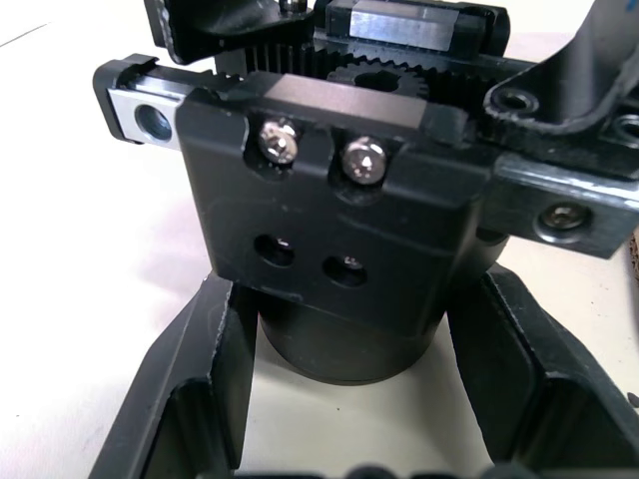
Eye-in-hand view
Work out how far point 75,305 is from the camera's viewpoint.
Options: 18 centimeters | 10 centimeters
10 centimeters
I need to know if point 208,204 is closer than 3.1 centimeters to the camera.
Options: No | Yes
No
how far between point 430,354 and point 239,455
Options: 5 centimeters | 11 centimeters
5 centimeters
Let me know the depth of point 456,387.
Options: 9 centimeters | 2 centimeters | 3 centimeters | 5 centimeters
9 centimeters
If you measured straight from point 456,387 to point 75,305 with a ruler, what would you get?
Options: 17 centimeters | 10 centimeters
10 centimeters
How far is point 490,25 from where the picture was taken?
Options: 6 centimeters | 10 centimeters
6 centimeters
